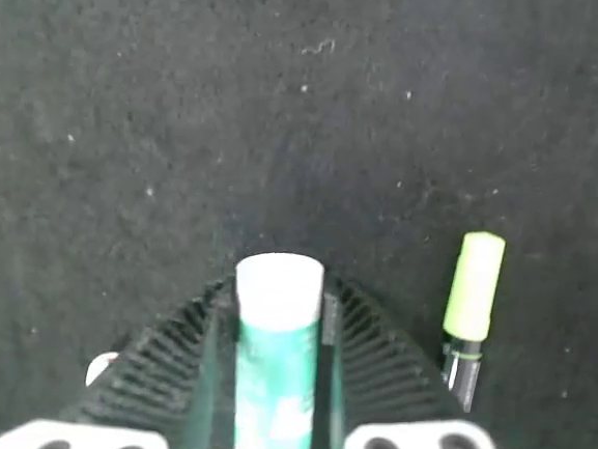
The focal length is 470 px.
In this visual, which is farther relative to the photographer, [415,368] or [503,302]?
[503,302]

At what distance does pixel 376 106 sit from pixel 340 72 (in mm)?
12

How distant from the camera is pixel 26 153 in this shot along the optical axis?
12.1cm

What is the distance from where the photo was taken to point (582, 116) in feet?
0.382

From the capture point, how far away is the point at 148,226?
0.125 metres

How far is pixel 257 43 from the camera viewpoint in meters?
0.114

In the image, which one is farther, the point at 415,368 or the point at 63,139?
the point at 63,139

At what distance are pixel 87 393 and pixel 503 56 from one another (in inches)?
4.56

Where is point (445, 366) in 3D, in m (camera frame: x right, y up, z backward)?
(0.039, -0.038, -0.128)

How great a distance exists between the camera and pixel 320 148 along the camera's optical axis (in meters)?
0.119

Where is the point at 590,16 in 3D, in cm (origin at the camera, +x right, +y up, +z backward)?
(6.8, 4.9, -11.1)

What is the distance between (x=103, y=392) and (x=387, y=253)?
0.245ft

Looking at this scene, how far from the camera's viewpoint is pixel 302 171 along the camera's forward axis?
0.120 meters

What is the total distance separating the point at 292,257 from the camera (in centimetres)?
12.2

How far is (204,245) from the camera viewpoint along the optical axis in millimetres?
126

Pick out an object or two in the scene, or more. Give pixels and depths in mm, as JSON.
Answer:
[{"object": "green-capped marker", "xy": [474, 292], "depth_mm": 118}, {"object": "green-and-white stick", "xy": [276, 365], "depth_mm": 116}]

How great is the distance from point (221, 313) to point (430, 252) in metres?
0.056
